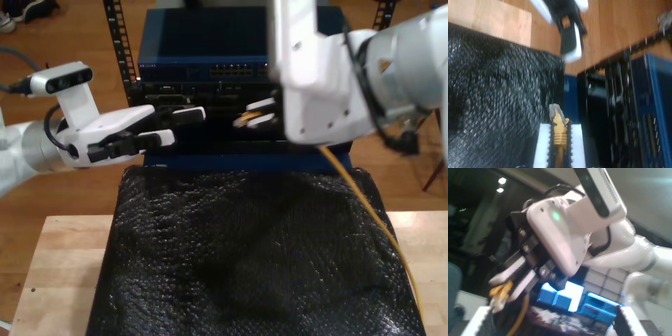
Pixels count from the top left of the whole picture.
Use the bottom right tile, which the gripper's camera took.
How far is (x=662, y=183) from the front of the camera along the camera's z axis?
6.723 feet

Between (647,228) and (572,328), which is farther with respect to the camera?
(647,228)

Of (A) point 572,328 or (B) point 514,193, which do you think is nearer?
(A) point 572,328

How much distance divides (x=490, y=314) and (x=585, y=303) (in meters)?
2.422

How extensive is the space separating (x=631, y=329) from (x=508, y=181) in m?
2.358

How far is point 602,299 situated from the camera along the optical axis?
250.5cm

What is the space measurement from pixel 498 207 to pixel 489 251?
50.6cm

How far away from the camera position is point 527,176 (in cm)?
197.4

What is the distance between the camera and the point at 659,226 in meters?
2.320

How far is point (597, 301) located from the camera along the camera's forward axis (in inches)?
97.89

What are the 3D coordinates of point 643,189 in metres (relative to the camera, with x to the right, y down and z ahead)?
(0.798, -0.619, 2.077)

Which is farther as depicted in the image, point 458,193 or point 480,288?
point 480,288

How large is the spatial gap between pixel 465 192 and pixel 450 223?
14.56 inches

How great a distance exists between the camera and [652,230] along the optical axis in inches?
91.56

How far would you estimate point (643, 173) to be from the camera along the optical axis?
1980 millimetres

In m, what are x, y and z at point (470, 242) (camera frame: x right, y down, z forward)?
(-1.002, -0.129, 2.381)

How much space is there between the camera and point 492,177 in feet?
7.233
